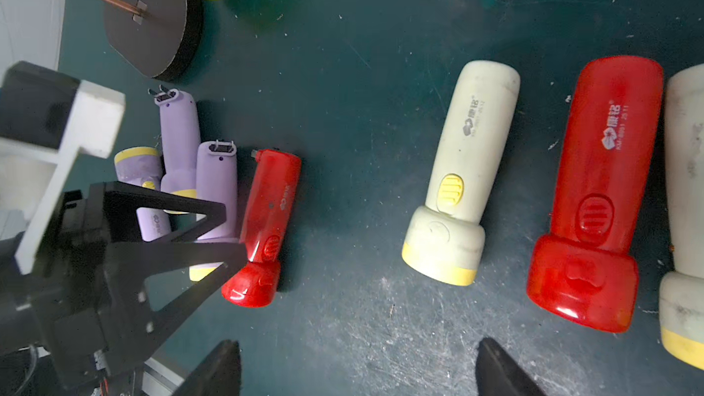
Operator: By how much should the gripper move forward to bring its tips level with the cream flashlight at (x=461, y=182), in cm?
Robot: 10.4 cm more.
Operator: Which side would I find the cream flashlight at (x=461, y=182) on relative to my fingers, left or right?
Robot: The cream flashlight at (x=461, y=182)? right.
